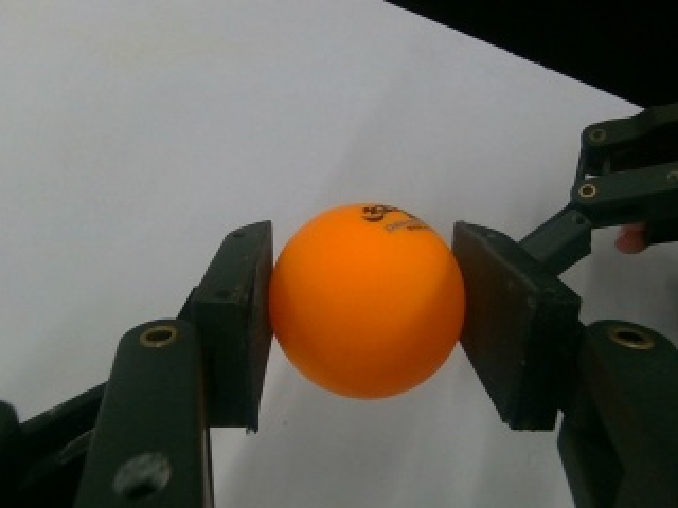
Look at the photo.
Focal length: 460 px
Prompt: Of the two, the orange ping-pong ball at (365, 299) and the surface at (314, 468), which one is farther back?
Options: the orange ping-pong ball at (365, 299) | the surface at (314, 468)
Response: the surface at (314, 468)

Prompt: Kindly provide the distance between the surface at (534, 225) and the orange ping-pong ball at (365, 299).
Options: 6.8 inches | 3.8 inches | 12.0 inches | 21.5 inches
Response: 6.8 inches

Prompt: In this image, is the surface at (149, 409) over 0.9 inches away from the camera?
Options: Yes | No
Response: Yes

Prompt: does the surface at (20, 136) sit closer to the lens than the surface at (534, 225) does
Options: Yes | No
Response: Yes

